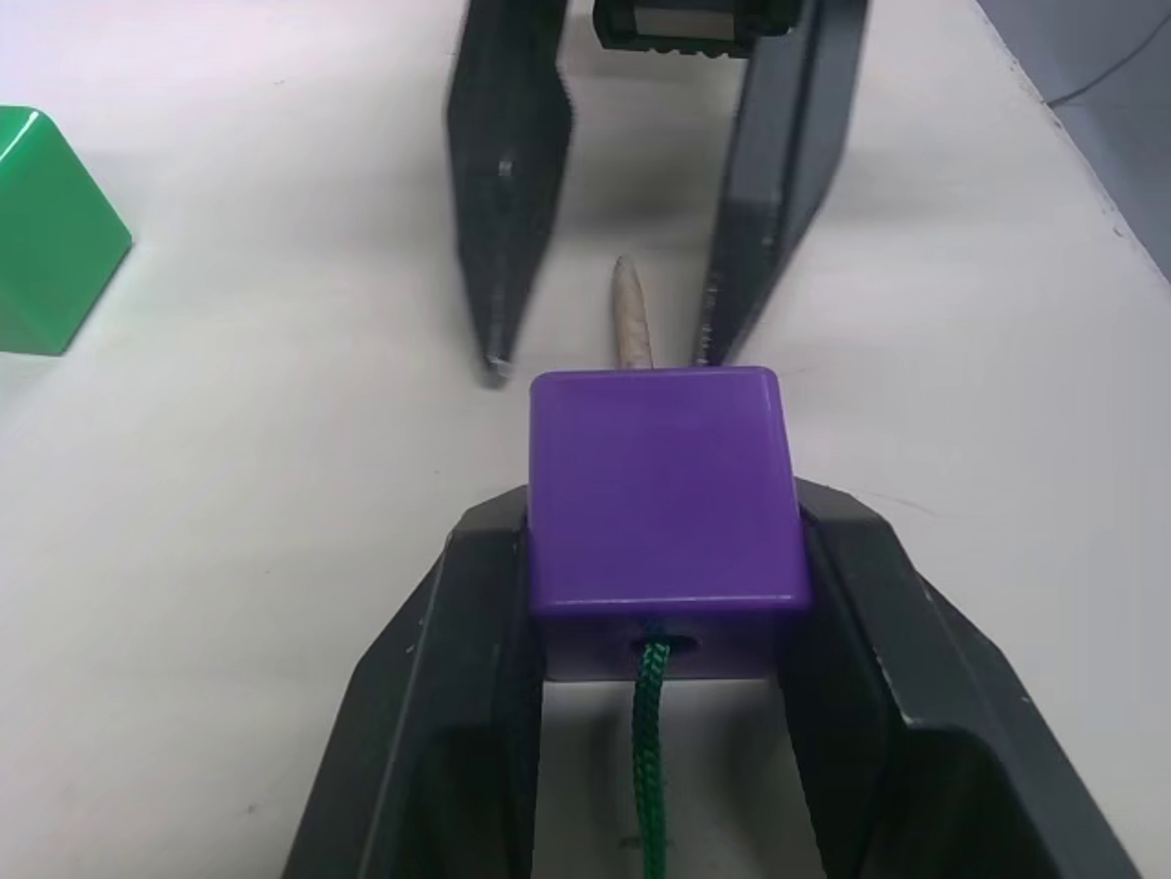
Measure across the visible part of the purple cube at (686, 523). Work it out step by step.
Real span ≈ 2.8 cm
Edges: (529, 525), (800, 522)
Span in pixels = √((800 − 529)² + (525 − 522)²) = 271 px
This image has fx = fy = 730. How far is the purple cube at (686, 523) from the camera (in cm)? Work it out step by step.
Distance = focal length × real span ÷ span in pixels = 730 × 2.8 ÷ 271 = 7.5 cm
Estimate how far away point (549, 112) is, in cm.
11.5
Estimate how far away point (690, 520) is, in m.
0.074
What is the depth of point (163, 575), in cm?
10.1
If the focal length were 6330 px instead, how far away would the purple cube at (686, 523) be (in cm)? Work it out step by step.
Distance = focal length × real span ÷ span in pixels = 6330 × 2.8 ÷ 271 = 65.4 cm
